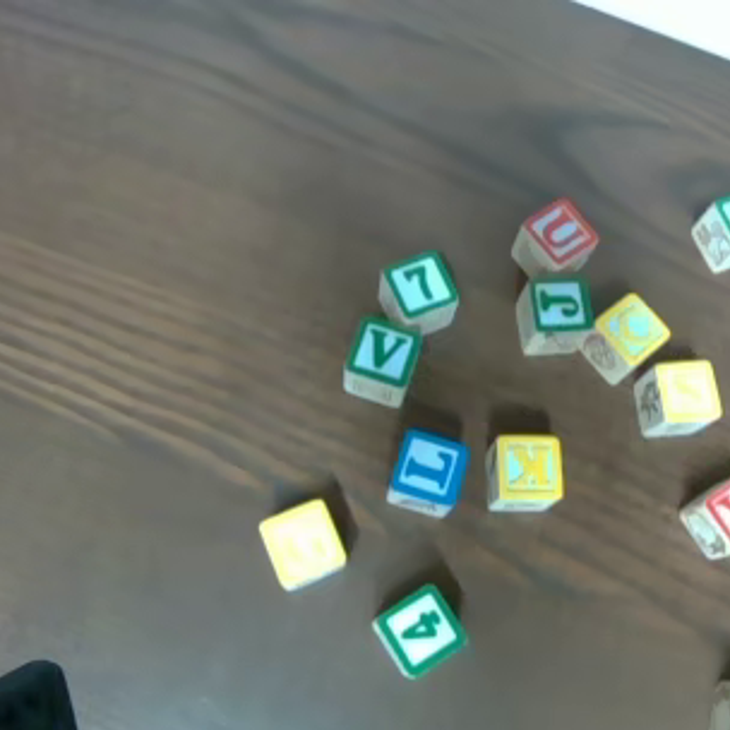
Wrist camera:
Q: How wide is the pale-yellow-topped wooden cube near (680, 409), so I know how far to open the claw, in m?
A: 0.038 m.
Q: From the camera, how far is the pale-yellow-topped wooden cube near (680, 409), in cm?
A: 38.1 cm.
